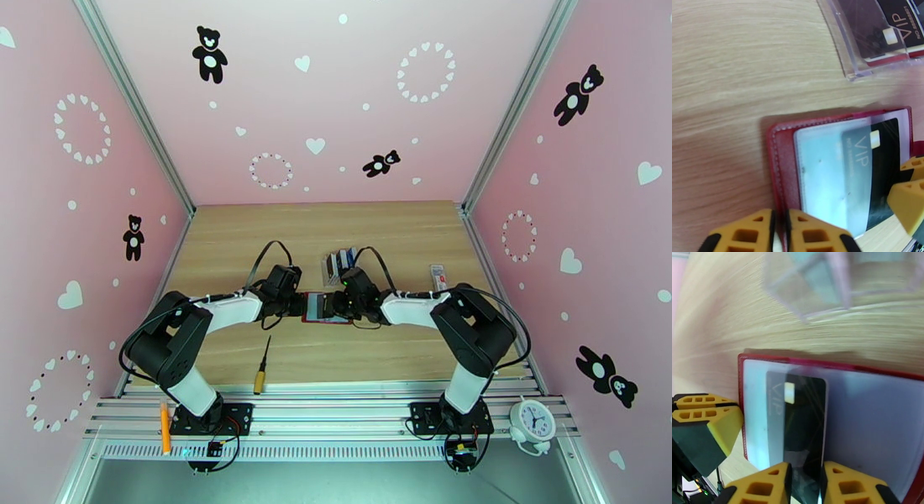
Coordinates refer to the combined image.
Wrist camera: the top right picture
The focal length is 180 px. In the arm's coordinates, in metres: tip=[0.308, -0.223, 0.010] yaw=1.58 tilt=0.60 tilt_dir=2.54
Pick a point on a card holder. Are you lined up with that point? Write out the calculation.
Card holder: pixel (780, 166)
Going straight down, the gripper lands at: (778, 211)
Offset right in the image ≈ 0.000 m
Offset up in the image ≈ 0.029 m
Image right, in the arm's axes = (cos(yaw), sin(yaw)) = (cos(1.58), sin(1.58)) = (-0.009, 1.000)
Image up, in the arm's axes = (-sin(yaw), cos(yaw)) = (-1.000, -0.009)
Move = offset right × image right + offset up × image up = 0.000 × (-0.009, 1.000) + 0.029 × (-1.000, -0.009) = (-0.029, 0.000) m
Target = tip + move = (0.308, -0.223) + (-0.029, 0.000) = (0.279, -0.223) m
Length of the move = √((-0.029)² + 0.000²) = 0.029 m
Lined up (within 0.02 m)? 0.029 ≥ 0.02, so no
